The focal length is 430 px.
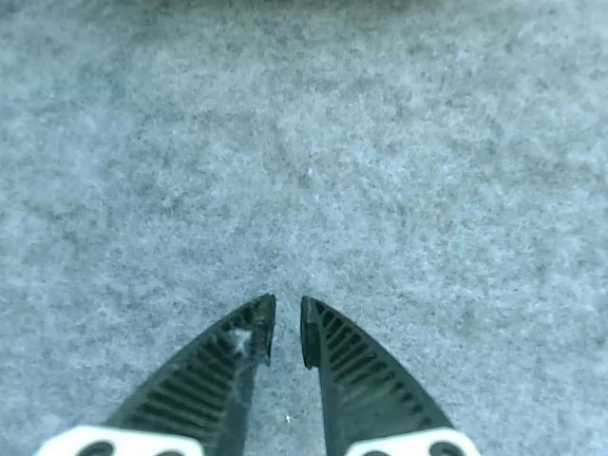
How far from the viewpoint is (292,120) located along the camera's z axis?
0.492 ft

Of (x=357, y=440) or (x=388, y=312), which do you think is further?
(x=388, y=312)

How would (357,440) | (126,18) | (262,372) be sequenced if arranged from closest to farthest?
(357,440) < (262,372) < (126,18)

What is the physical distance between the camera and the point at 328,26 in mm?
157

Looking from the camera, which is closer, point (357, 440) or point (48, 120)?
point (357, 440)

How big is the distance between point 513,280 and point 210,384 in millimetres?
102

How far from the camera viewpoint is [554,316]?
0.455 feet

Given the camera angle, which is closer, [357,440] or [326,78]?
[357,440]

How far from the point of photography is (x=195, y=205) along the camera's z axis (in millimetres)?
145

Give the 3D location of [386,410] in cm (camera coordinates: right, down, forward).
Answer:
(1.3, 3.4, 7.9)

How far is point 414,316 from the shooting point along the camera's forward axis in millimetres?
139

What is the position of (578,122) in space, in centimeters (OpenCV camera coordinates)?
(9.2, -3.7, 14.9)

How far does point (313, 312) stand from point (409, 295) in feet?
0.134

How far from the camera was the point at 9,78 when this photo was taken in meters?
0.153

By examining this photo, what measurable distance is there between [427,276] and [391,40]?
0.281 ft

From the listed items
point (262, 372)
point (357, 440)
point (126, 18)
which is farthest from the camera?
point (126, 18)

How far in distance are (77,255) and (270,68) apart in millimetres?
92

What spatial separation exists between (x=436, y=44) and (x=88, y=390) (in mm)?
165

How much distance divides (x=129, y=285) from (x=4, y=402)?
0.171ft

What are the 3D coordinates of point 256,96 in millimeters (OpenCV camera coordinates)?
(-21, -47, 152)

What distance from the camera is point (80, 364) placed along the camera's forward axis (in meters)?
0.136

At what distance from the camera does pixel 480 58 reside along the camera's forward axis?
154 mm

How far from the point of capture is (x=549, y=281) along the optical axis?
141 millimetres
